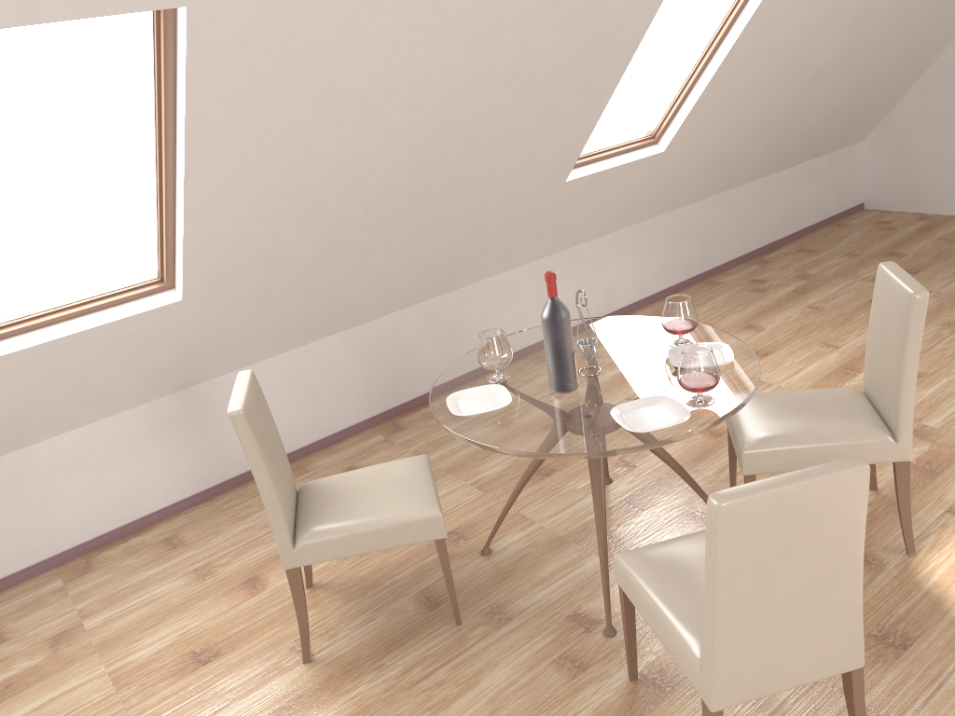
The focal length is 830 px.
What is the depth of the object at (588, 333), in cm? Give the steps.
Edges: (580, 288), (590, 376)
Real size ≈ 31.9 cm
Apparent size = √((590 − 580)² + (376 − 288)²) = 89 px
Distance from the camera = focal length × real size / apparent size = 830 × 31.9 / 89 = 297.5 cm
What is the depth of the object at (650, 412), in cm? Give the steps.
Edges: (615, 421), (685, 407)
Real size ≈ 22.8 cm
Apparent size = √((685 − 615)² + (421 − 407)²) = 71 px
Distance from the camera = focal length × real size / apparent size = 830 × 22.8 / 71 = 266.5 cm
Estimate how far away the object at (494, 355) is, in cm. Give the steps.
Edges: (497, 328), (492, 383)
Real size ≈ 20.6 cm
Apparent size = √((497 − 492)² + (383 − 328)²) = 55 px
Distance from the camera = focal length × real size / apparent size = 830 × 20.6 / 55 = 310.9 cm
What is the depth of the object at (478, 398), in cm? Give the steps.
Edges: (447, 407), (510, 392)
Real size ≈ 22.8 cm
Apparent size = √((510 − 447)² + (407 − 392)²) = 65 px
Distance from the camera = focal length × real size / apparent size = 830 × 22.8 / 65 = 291.1 cm
